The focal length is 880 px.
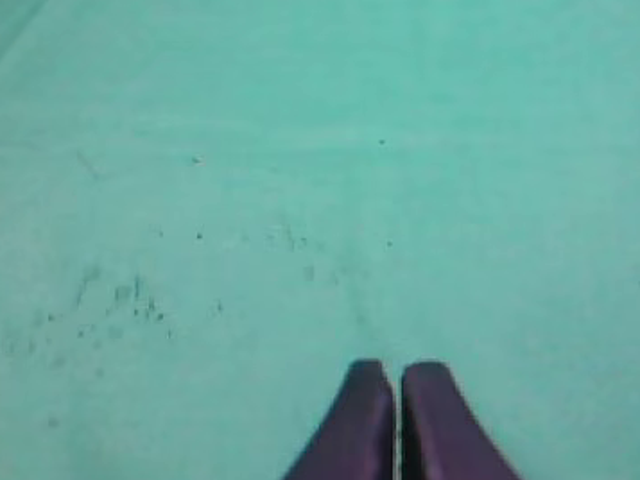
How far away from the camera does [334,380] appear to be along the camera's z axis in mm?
303

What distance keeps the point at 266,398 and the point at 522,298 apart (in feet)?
0.319

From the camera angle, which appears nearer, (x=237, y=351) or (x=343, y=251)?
(x=237, y=351)

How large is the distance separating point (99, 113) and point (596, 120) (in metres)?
0.244

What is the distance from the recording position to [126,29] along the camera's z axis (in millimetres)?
515

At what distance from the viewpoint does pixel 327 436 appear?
0.095 meters

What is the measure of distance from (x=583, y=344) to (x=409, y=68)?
195 millimetres

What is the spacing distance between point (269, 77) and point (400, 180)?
0.114m

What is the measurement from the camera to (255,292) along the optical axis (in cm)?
34.0

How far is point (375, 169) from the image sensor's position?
1.265 feet

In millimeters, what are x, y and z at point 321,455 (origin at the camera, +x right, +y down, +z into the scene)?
(0, 21, 91)

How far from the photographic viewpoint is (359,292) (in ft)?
1.088

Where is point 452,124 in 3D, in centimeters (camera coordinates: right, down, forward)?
(6.1, -5.3, 40.2)

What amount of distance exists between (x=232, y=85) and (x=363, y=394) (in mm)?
367

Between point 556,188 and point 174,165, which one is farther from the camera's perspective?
point 174,165

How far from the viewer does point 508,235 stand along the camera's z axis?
34.2cm

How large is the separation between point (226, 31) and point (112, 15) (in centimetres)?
8.1

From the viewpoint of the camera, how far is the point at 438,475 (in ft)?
0.285

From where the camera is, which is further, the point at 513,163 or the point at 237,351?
the point at 513,163

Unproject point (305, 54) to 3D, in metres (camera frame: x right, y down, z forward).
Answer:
(-0.008, -0.099, 0.467)

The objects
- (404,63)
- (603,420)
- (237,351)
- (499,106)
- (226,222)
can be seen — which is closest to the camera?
(603,420)

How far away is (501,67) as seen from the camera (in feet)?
1.413

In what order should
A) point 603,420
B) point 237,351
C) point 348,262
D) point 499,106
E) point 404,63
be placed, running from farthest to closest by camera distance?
point 404,63
point 499,106
point 348,262
point 237,351
point 603,420
